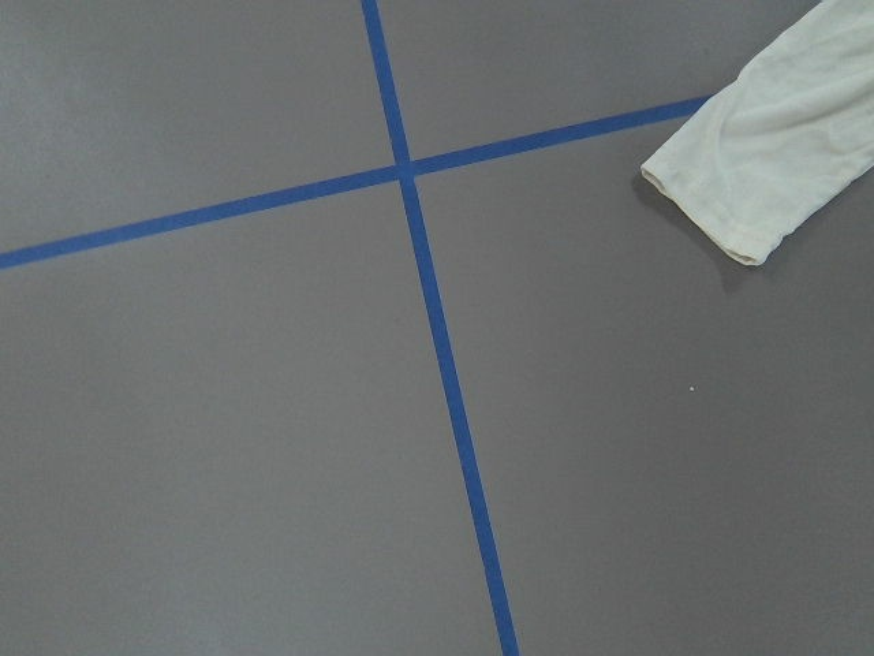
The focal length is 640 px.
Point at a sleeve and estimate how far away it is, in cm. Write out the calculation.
Location: (781, 140)
Opposite edges: (742, 70), (844, 186)
Apparent size = √((844 − 742)² + (186 − 70)²) = 154 px
True size ≈ 9.7 cm
Depth = focal length × true size / apparent size = 640 × 9.7 / 154 = 40.3 cm
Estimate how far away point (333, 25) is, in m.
0.412
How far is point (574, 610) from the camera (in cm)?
39.5
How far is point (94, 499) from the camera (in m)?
0.402
